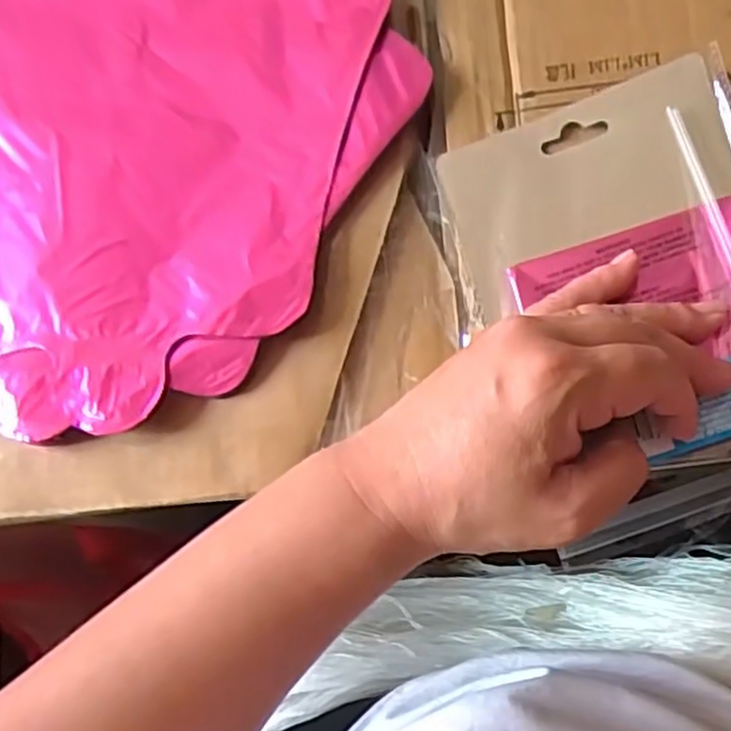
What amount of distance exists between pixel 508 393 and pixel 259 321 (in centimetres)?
12.7

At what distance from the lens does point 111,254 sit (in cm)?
34.4

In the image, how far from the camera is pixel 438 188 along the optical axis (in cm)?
32.9

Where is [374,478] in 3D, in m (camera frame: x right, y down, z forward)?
(0.005, 0.039, 0.244)

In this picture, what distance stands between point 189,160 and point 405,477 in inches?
7.32

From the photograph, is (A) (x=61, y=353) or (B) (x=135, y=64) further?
(B) (x=135, y=64)

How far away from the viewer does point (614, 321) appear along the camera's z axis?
0.240m

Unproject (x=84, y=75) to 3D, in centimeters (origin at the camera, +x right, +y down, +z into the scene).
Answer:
(-11.3, -11.7, 37.8)

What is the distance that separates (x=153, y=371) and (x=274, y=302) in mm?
56

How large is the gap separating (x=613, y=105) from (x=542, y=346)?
138mm

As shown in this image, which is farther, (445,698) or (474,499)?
(445,698)

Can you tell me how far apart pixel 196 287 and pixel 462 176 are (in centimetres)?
11.8

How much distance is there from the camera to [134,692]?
0.224 m

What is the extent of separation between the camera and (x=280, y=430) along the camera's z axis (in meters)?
0.309

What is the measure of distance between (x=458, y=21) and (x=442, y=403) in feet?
0.623

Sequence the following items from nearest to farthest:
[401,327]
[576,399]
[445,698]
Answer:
[576,399] → [401,327] → [445,698]

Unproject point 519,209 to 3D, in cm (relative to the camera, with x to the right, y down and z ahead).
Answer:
(6.6, -6.1, 31.3)

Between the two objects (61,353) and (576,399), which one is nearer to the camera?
(576,399)

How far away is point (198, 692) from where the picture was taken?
22.6 cm

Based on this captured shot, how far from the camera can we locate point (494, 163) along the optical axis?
32.3 centimetres

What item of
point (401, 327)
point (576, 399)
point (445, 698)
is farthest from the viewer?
point (445, 698)

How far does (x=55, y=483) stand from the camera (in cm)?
33.0

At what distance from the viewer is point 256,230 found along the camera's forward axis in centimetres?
33.2
